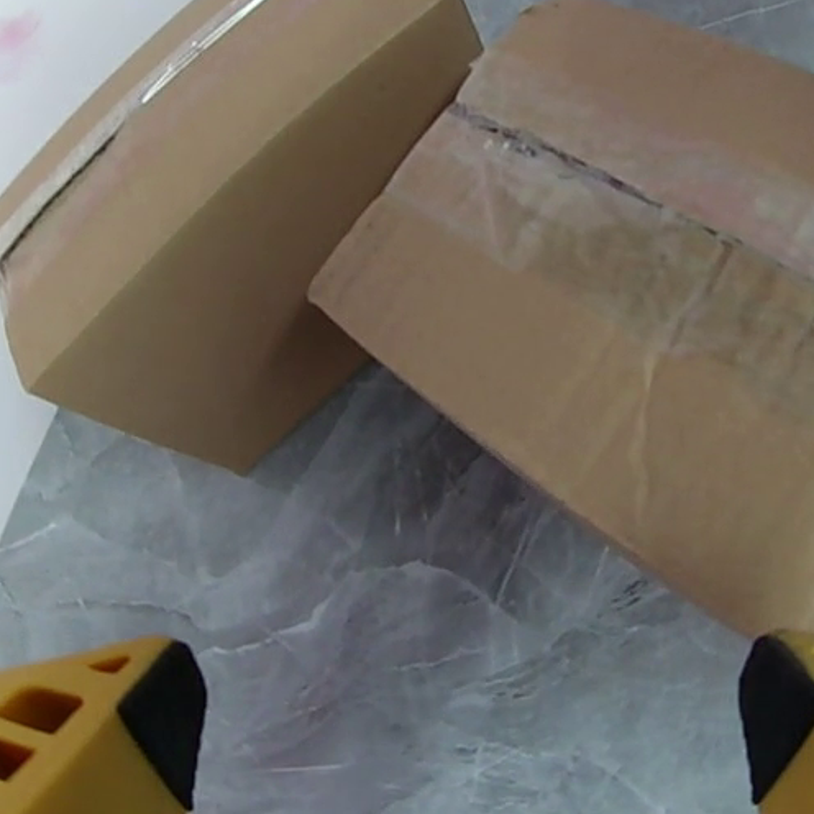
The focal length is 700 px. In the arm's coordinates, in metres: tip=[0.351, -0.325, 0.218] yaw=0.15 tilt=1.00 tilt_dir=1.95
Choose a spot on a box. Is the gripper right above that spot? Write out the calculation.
Box: pixel (161, 242)
Where the gripper would land: (646, 661)
Gap right in the image ≈ -0.140 m
Gap up in the image ≈ 0.138 m
Image right, in the arm's axes = (cos(yaw), sin(yaw)) = (cos(0.15), sin(0.15)) = (0.989, 0.149)
Image up, in the arm's axes = (-sin(yaw), cos(yaw)) = (-0.149, 0.989)
Move = gap right × image right + gap up × image up = -0.140 × (0.989, 0.149) + 0.138 × (-0.149, 0.989) = (-0.159, 0.116) m
Goal = tip + move = (0.351, -0.325) + (-0.159, 0.116) = (0.192, -0.209) m
Length of the move = √((-0.159)² + 0.116²) = 0.197 m
Lined up (within 0.02 m)? 0.197 ≥ 0.02, so no
